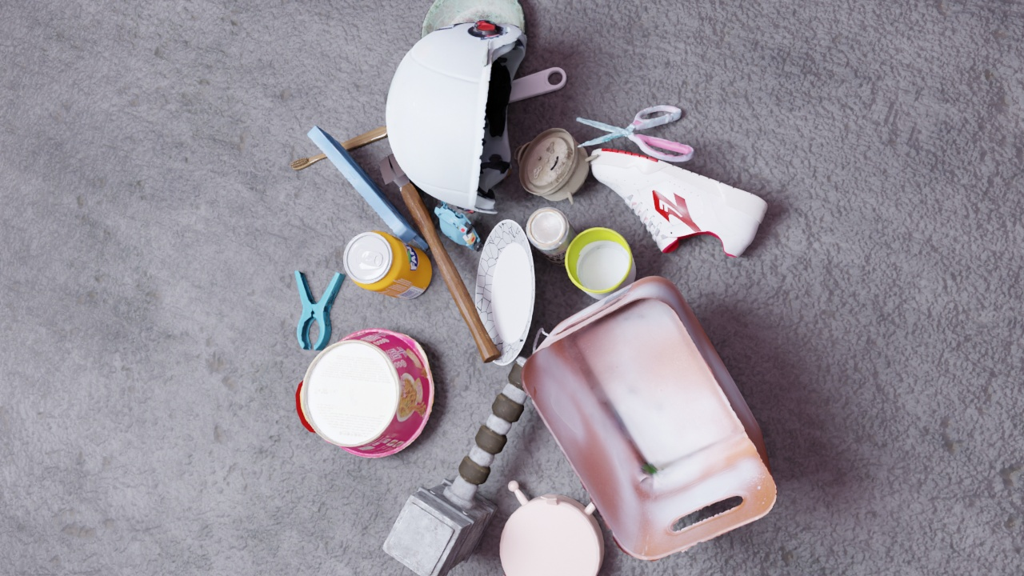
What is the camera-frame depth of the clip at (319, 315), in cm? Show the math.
Opposite edges: (304, 275), (302, 348)
Physical size across the line of sight ≈ 10.9 cm
Apparent size = √((304 - 302)² + (348 - 275)²) = 73 px
Focal length ≈ 730 px
Depth = focal length × physical size / apparent size = 730 × 10.9 / 73 = 109.0 cm
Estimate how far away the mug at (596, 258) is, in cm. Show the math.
Opposite edges: (599, 227), (599, 299)
Physical size across the line of sight ≈ 9.4 cm
Apparent size = 299 - 227 = 72 px
Depth = focal length × physical size / apparent size = 730 × 9.4 / 72 = 95.3 cm
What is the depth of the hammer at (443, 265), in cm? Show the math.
Opposite edges: (385, 157), (496, 359)
Physical size across the line of sight ≈ 31.0 cm
Apparent size = √((496 - 385)² + (359 - 157)²) = 230 px
Depth = focal length × physical size / apparent size = 730 × 31.0 / 230 = 98.4 cm
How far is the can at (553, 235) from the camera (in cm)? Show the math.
Opposite edges: (529, 215), (568, 246)
Physical size across the line of sight ≈ 6.4 cm
Apparent size = √((568 - 529)² + (246 - 215)²) = 50 px
Depth = focal length × physical size / apparent size = 730 × 6.4 / 50 = 93.4 cm
